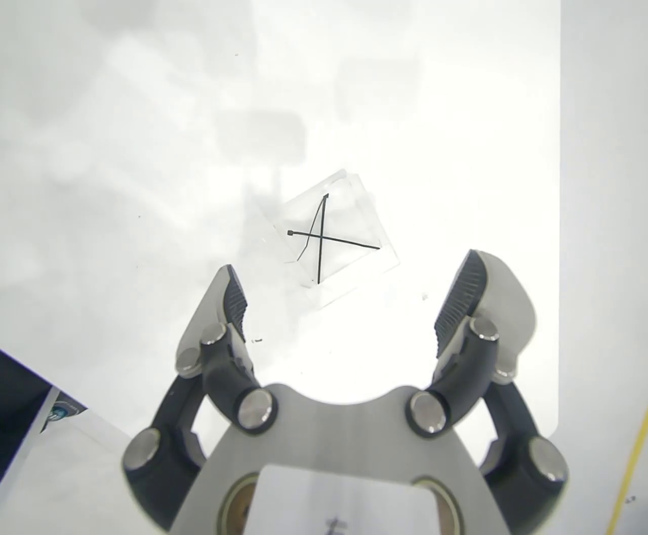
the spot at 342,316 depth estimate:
0.270 m.
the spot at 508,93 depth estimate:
0.208 m.
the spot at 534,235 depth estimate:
0.270 m.
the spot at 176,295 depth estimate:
0.228 m.
